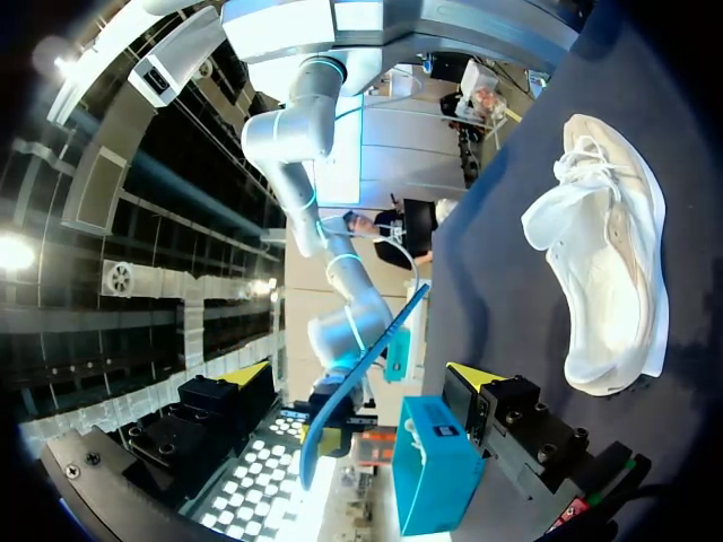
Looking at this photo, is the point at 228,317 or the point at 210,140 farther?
the point at 228,317

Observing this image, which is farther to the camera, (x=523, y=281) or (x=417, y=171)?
(x=417, y=171)

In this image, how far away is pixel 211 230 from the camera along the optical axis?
4412 millimetres

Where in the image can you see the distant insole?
[395, 328]

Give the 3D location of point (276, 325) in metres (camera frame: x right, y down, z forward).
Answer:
(-2.513, 1.484, 6.816)

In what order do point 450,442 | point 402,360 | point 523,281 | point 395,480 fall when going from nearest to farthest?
point 523,281
point 450,442
point 395,480
point 402,360

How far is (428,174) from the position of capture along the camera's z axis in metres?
2.266

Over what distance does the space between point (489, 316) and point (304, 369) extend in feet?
7.527

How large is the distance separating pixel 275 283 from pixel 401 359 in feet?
19.371

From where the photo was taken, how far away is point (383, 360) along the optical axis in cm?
173.6

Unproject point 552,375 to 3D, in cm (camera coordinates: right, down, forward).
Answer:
(27.8, 14.2, 23.7)

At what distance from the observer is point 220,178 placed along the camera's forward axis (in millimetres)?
4243

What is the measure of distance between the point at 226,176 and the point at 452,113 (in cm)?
467.5

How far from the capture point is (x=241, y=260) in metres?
5.563

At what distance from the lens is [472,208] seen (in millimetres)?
606

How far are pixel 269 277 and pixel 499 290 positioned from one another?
23.141 feet

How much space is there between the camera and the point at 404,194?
7.406ft

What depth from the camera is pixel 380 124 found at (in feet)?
7.417
